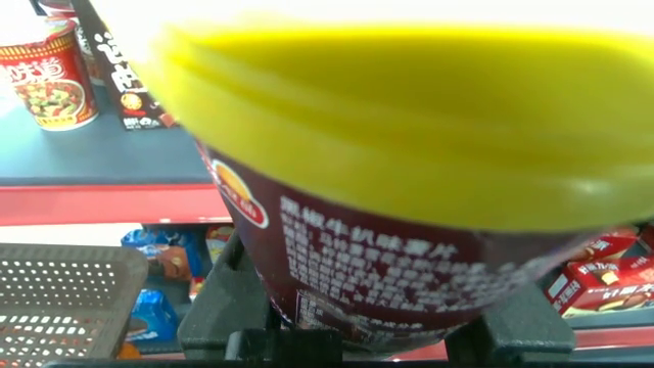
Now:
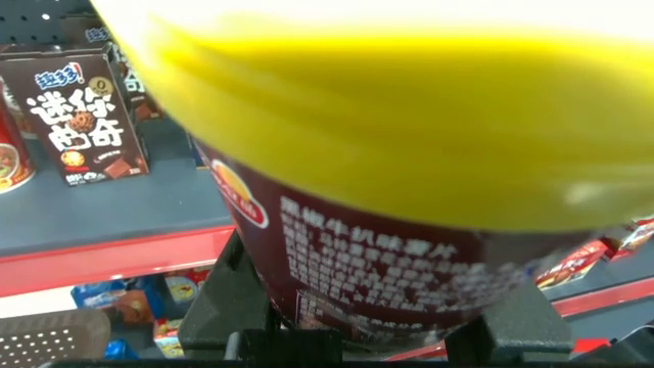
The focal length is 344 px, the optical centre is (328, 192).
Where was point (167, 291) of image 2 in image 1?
[206, 253]
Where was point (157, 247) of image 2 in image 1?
[201, 197]
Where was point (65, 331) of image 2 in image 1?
[108, 266]
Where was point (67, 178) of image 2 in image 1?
[125, 121]
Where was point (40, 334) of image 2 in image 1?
[85, 265]
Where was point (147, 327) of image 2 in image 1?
[185, 284]
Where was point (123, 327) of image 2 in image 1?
[163, 280]
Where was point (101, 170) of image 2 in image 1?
[156, 116]
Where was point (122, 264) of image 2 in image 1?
[169, 208]
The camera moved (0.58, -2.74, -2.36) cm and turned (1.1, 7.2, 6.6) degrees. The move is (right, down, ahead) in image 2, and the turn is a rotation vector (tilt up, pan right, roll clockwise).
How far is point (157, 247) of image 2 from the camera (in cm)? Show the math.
Match in image 1: (201, 197)
Lens distortion: small
With the camera's turn undone = (201, 197) rotated by (-1.1, -7.2, -6.6) degrees = (151, 222)
Disparity in y = 222 − 247 = -25 px
Pixels from centre = 222 − 192 = 30 px
Depth = (focal length × move down − pixels from centre × move ahead) ÷ disparity = (344 × (-2.74) − 30 × (-2.36)) ÷ (-25) = (-942.56 − (-70.8)) ÷ (-25) = -871.76 ÷ (-25) = 34.9 cm
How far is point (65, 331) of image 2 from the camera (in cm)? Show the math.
Match in image 1: (108, 266)
Lens distortion: small
With the camera's turn undone = (108, 266) rotated by (-1.1, -7.2, -6.6) degrees = (52, 310)
Disparity in y = 310 − 331 = -21 px
Pixels from centre = 310 − 192 = 118 px
Depth = (focal length × move down − pixels from centre × move ahead) ÷ disparity = (344 × (-2.74) − 118 × (-2.36)) ÷ (-21) = (-942.56 − (-278.48)) ÷ (-21) = -664.08 ÷ (-21) = 31.6 cm
